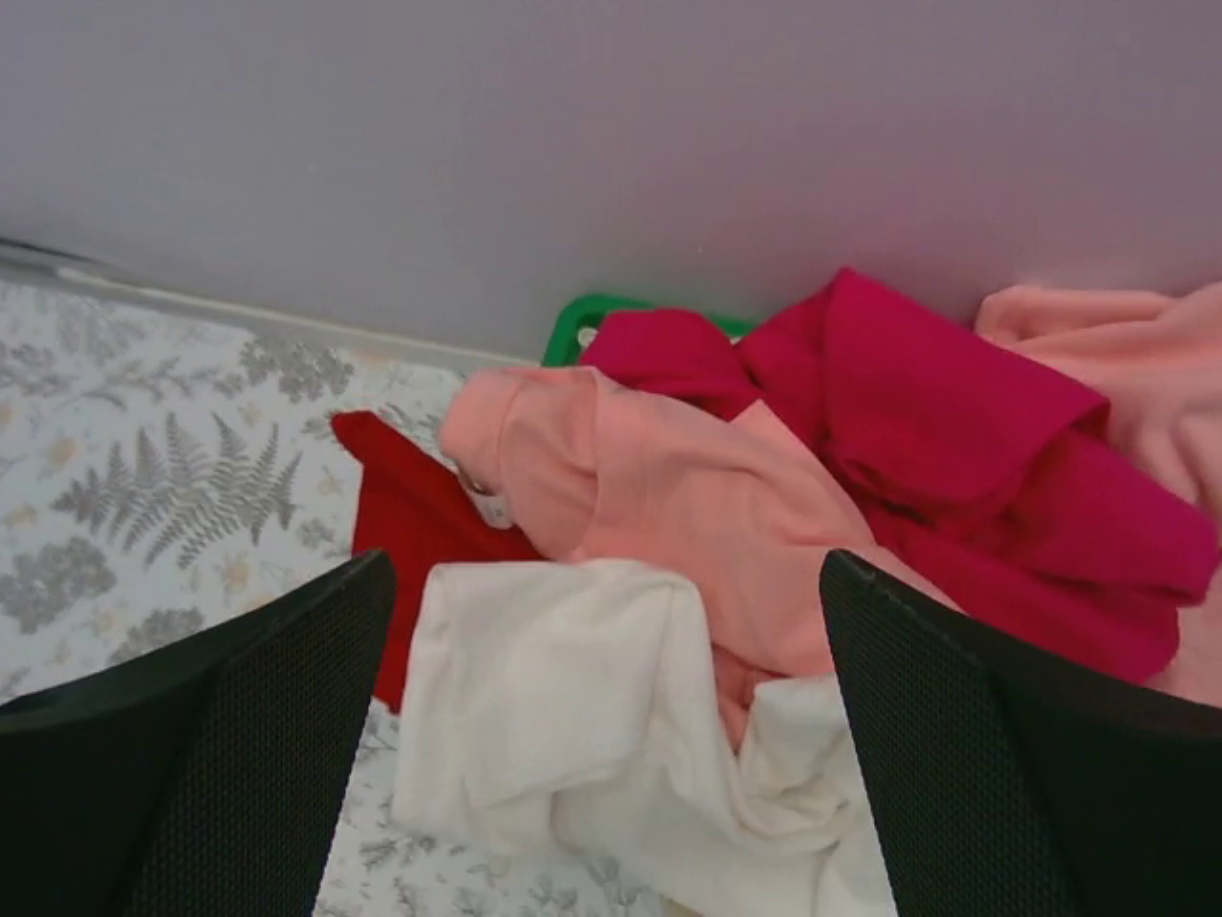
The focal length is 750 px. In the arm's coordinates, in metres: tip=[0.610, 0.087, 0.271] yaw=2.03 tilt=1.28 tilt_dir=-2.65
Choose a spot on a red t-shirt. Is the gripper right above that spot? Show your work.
Red t-shirt: at (411, 528)
Spot straight below the gripper: (642, 667)
Error right in the image ~ -0.093 m
Error up in the image ~ 0.055 m
Image right, in the arm's axes = (cos(yaw), sin(yaw)) = (cos(2.03), sin(2.03)) = (-0.443, 0.896)
Image up, in the arm's axes = (-sin(yaw), cos(yaw)) = (-0.896, -0.443)
Move = error right * image right + error up * image up = -0.093 * (-0.443, 0.896) + 0.055 * (-0.896, -0.443) = (-0.008, -0.108) m
Goal = tip + move = (0.610, 0.087) + (-0.008, -0.108) = (0.602, -0.021) m
Length of the move = sqrt((-0.008)**2 + (-0.108)**2) = 0.108 m
Lined up (within 0.02 m)? 0.108 >= 0.02, so no
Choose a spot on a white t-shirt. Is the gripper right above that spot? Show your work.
White t-shirt: at (573, 709)
Spot straight below the gripper: (642, 667)
Error right in the image ~ -0.026 m
Error up in the image ~ -0.014 m
Image right, in the arm's axes = (cos(yaw), sin(yaw)) = (cos(2.03), sin(2.03)) = (-0.443, 0.896)
Image up, in the arm's axes = (-sin(yaw), cos(yaw)) = (-0.896, -0.443)
Move = error right * image right + error up * image up = -0.026 * (-0.443, 0.896) + (-0.014) * (-0.896, -0.443) = (0.024, -0.017) m
Goal = tip + move = (0.610, 0.087) + (0.024, -0.017) = (0.634, 0.070) m
Length of the move = sqrt(0.024**2 + (-0.017)**2) = 0.029 m
Lined up (within 0.02 m)? 0.029 >= 0.02, so no
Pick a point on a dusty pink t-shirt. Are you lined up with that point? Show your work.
Dusty pink t-shirt: at (1108, 344)
Spot straight below the gripper: (642, 667)
Error right in the image ~ 0.183 m
Error up in the image ~ 0.118 m
Image right, in the arm's axes = (cos(yaw), sin(yaw)) = (cos(2.03), sin(2.03)) = (-0.443, 0.896)
Image up, in the arm's axes = (-sin(yaw), cos(yaw)) = (-0.896, -0.443)
Move = error right * image right + error up * image up = 0.183 * (-0.443, 0.896) + 0.118 * (-0.896, -0.443) = (-0.187, 0.112) m
Goal = tip + move = (0.610, 0.087) + (-0.187, 0.112) = (0.423, 0.199) m
Length of the move = sqrt((-0.187)**2 + 0.112**2) = 0.218 m
Lined up (within 0.02 m)? 0.218 >= 0.02, so no
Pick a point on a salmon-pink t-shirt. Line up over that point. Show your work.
Salmon-pink t-shirt: at (669, 497)
Spot straight below the gripper: (642, 667)
Error right in the image ~ 0.011 m
Error up in the image ~ 0.063 m
Image right, in the arm's axes = (cos(yaw), sin(yaw)) = (cos(2.03), sin(2.03)) = (-0.443, 0.896)
Image up, in the arm's axes = (-sin(yaw), cos(yaw)) = (-0.896, -0.443)
Move = error right * image right + error up * image up = 0.011 * (-0.443, 0.896) + 0.063 * (-0.896, -0.443) = (-0.061, -0.018) m
Goal = tip + move = (0.610, 0.087) + (-0.061, -0.018) = (0.549, 0.069) m
Length of the move = sqrt((-0.061)**2 + (-0.018)**2) = 0.064 m
Lined up before moving (within 0.02 m)? 0.064 >= 0.02, so no
